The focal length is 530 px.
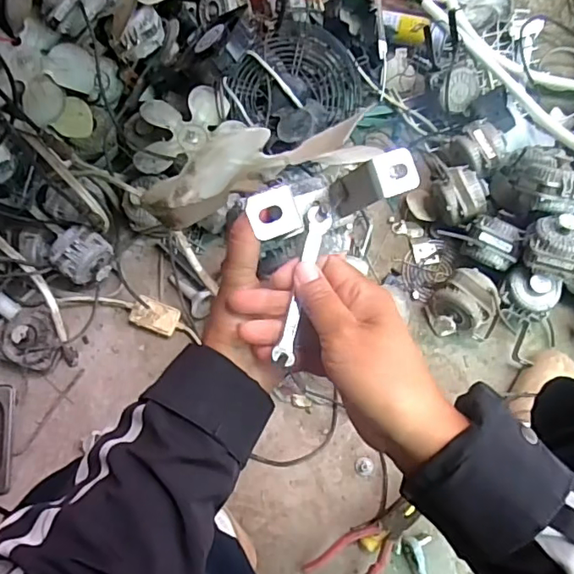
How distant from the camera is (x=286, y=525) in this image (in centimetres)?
76.2

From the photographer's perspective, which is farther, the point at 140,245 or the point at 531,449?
the point at 140,245

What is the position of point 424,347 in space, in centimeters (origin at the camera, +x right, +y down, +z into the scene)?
(21.8, 9.6, 84.3)

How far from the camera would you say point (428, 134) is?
920mm

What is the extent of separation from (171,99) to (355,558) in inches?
30.14

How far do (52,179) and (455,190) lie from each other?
2.010 feet

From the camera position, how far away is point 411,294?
85.8 cm

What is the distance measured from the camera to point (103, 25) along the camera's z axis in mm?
840

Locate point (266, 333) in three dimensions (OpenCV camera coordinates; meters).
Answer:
(-0.013, 0.029, 0.334)

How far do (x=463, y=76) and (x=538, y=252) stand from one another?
0.326 metres

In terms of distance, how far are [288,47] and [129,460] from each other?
0.778m

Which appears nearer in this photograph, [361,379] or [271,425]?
[361,379]

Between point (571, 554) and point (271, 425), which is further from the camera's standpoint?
point (271, 425)

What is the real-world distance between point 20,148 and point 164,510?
67.7cm

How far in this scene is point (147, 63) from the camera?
87.8 centimetres

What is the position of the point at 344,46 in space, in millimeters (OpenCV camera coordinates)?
(97, -403, 893)

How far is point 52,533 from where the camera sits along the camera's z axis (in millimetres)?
303

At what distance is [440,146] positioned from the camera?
3.043 feet

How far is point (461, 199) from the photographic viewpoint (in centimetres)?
81.9

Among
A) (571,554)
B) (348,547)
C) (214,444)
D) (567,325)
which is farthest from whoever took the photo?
(567,325)

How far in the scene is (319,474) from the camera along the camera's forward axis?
0.780 meters

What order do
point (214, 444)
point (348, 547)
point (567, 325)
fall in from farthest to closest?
point (567, 325), point (348, 547), point (214, 444)

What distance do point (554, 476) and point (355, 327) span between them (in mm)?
128
